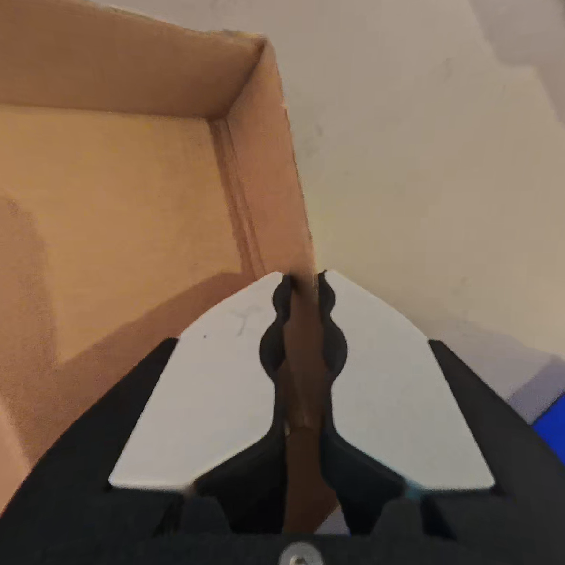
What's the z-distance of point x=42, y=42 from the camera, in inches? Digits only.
4.0

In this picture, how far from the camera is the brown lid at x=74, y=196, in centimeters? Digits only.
13.2

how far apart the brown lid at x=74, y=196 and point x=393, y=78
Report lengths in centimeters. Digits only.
15.1

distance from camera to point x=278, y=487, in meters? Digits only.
0.139

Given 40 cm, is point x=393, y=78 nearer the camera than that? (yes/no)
yes

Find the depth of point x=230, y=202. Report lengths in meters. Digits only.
0.162

